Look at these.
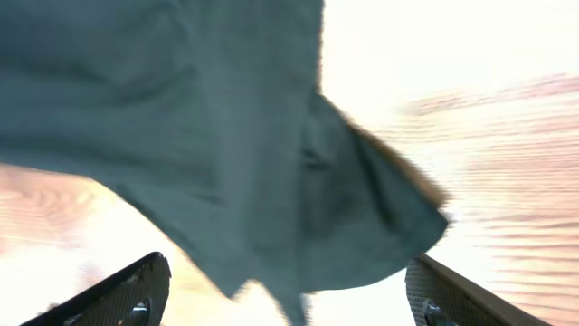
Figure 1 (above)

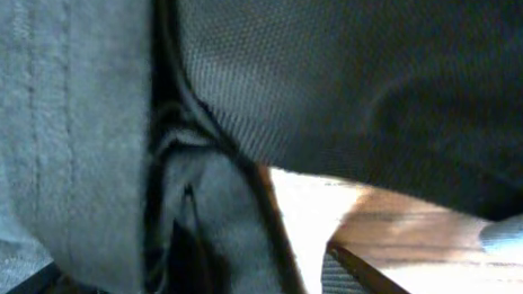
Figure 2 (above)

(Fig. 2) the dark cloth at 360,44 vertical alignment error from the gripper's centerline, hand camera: Up by 5.9 cm.
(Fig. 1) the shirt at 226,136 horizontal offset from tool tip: Left by 5.3 cm.
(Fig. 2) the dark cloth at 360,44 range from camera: 6.2 cm.
